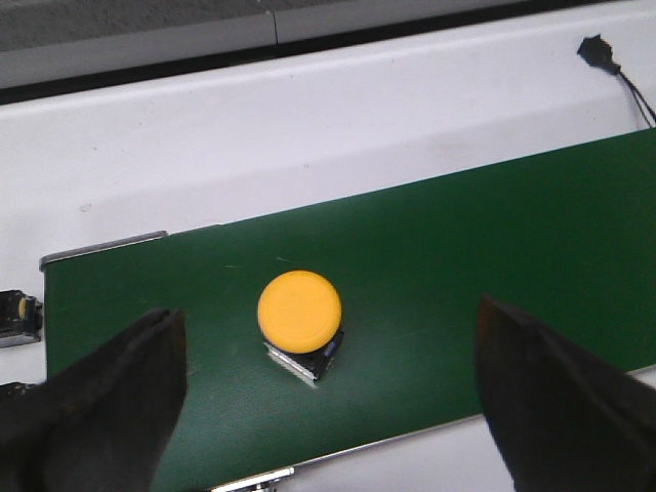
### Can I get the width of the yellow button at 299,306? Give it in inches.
Somewhere near 1.5 inches.

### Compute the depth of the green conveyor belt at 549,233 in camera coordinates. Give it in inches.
12.8 inches from the camera.

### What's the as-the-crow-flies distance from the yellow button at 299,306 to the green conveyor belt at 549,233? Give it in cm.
The distance is about 18.4 centimetres.

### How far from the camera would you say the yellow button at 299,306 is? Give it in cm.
23.2 centimetres.

